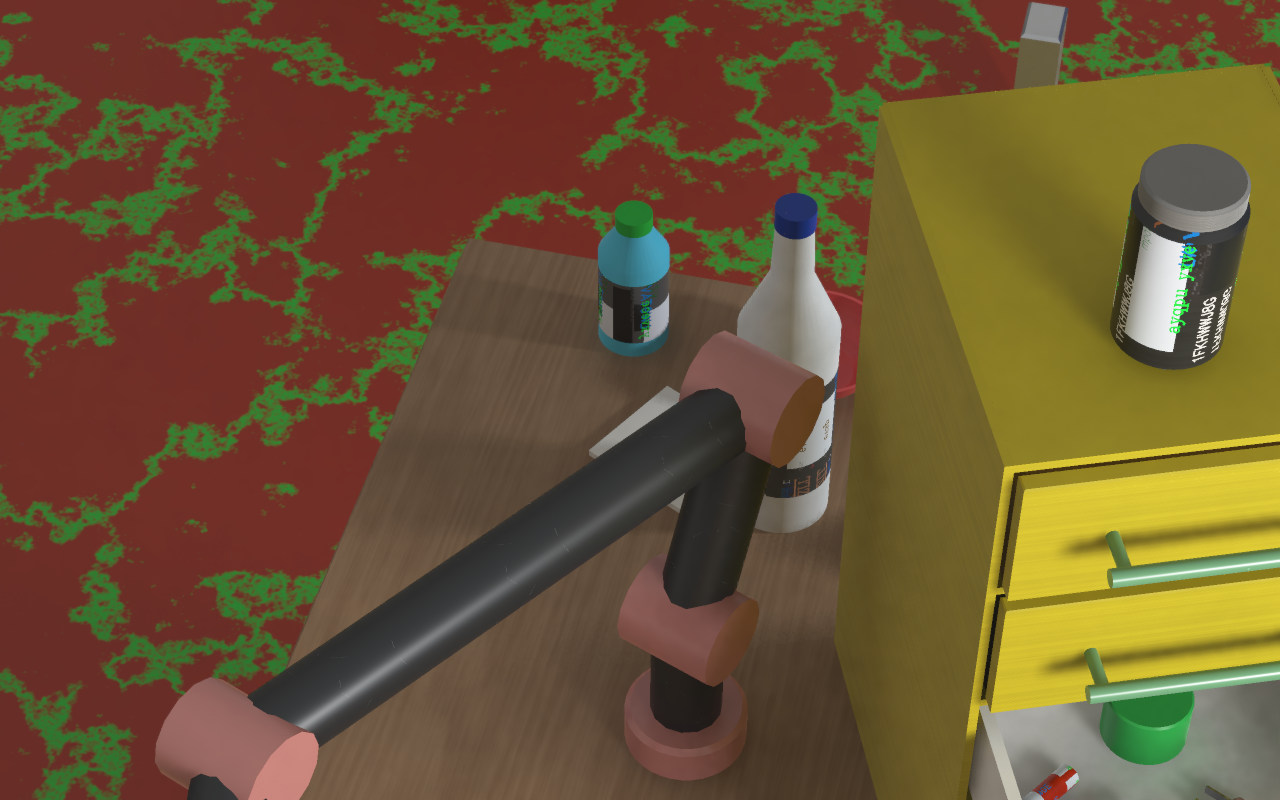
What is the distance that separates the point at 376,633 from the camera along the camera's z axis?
1736mm

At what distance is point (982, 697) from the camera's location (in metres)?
1.669

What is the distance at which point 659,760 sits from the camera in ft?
6.543

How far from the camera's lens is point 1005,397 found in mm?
1559

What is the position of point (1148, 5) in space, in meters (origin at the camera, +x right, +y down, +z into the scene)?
(0.707, -0.548, 3.935)

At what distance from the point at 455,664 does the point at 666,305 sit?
376mm

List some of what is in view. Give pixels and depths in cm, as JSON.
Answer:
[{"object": "jar", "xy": [1181, 256], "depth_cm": 150.6}, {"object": "bottle", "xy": [633, 283], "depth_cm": 224.8}]

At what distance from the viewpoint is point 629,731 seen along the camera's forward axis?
6.583ft

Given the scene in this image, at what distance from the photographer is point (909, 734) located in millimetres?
1859

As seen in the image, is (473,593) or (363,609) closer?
(473,593)

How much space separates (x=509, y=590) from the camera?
176.8cm

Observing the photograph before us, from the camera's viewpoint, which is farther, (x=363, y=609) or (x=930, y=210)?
(x=363, y=609)

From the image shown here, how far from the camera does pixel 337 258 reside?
11.700ft

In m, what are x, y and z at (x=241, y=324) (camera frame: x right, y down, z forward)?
(-0.490, -0.093, 3.482)

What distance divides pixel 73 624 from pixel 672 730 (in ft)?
4.342

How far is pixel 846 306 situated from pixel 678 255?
1.277 metres

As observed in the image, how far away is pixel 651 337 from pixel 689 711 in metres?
0.417

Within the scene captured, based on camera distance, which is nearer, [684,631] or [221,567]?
[684,631]
